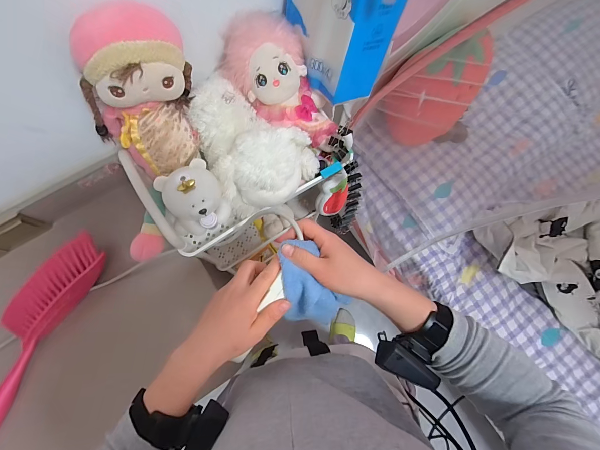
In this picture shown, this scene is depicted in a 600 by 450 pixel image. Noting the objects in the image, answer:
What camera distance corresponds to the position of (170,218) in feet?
1.687

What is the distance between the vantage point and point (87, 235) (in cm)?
54.0

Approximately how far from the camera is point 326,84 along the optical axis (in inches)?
19.12

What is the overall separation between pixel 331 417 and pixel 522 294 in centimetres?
85.2

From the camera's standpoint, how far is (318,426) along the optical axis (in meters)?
0.250

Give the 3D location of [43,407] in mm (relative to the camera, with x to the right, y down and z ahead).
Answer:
(-492, 350, 555)

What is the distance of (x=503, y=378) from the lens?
0.947 ft

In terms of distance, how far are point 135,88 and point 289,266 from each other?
0.995ft

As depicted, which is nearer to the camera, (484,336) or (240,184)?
(484,336)

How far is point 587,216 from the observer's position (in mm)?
810

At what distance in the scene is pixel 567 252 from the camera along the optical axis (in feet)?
2.686

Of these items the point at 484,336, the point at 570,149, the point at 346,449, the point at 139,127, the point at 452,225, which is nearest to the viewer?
the point at 346,449

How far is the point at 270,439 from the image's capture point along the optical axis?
0.802ft

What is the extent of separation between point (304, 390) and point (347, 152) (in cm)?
38.3

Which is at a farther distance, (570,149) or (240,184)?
(570,149)

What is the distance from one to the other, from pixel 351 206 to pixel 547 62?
0.937 meters

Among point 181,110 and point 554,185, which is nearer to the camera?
point 181,110

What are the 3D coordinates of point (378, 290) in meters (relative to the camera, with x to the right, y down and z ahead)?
(0.087, 0.072, 0.320)

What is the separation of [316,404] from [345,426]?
5.0cm

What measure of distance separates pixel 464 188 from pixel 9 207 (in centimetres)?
105.4

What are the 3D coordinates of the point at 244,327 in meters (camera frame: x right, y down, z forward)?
(-0.065, 0.119, 0.337)

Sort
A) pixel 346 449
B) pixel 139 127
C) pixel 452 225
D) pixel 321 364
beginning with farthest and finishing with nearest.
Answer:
pixel 452 225 → pixel 139 127 → pixel 321 364 → pixel 346 449

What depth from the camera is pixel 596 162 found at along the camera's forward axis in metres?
0.955
